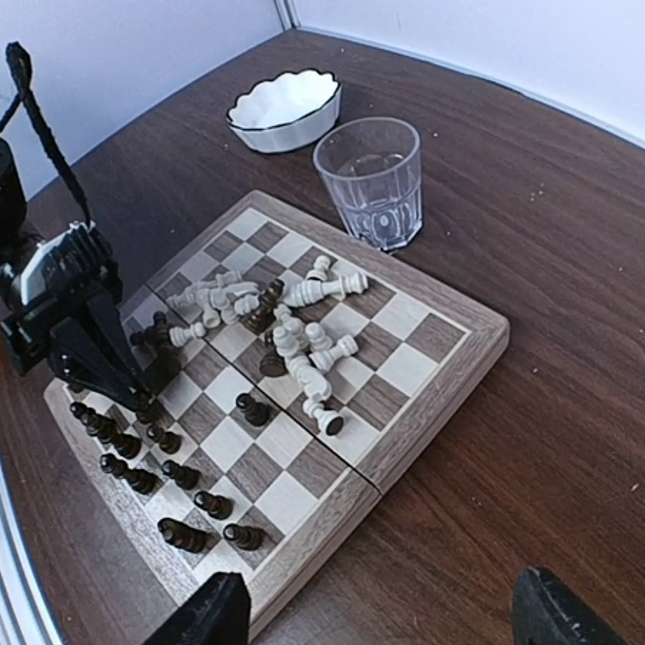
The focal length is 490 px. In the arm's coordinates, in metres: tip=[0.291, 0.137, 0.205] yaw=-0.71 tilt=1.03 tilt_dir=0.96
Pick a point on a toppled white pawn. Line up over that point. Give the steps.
Toppled white pawn: at (323, 358)
Going straight down, the gripper lands at: (434, 621)
Error right in the picture ~ -0.061 m
Error up in the picture ~ 0.164 m
Picture right, in the arm's axes = (cos(yaw), sin(yaw)) = (cos(-0.71), sin(-0.71)) = (0.758, -0.652)
Picture up, in the arm's axes = (-sin(yaw), cos(yaw)) = (0.652, 0.758)
Move = error right * picture right + error up * picture up = -0.061 * (0.758, -0.652) + 0.164 * (0.652, 0.758) = (0.061, 0.164) m
Goal = tip + move = (0.291, 0.137) + (0.061, 0.164) = (0.352, 0.301) m
Length of the move = sqrt(0.061**2 + 0.164**2) = 0.175 m
Lined up to begin with (within 0.02 m)? 0.175 >= 0.02, so no
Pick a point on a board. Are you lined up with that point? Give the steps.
Board: at (303, 485)
Going straight down, the gripper lands at: (434, 621)
Error right in the picture ~ -0.075 m
Error up in the picture ~ 0.084 m
Picture right, in the arm's axes = (cos(yaw), sin(yaw)) = (cos(-0.71), sin(-0.71)) = (0.758, -0.652)
Picture up, in the arm's axes = (-sin(yaw), cos(yaw)) = (0.652, 0.758)
Move = error right * picture right + error up * picture up = -0.075 * (0.758, -0.652) + 0.084 * (0.652, 0.758) = (-0.002, 0.113) m
Goal = tip + move = (0.291, 0.137) + (-0.002, 0.113) = (0.289, 0.250) m
Length of the move = sqrt((-0.002)**2 + 0.113**2) = 0.113 m
Lined up (within 0.02 m)? 0.113 >= 0.02, so no
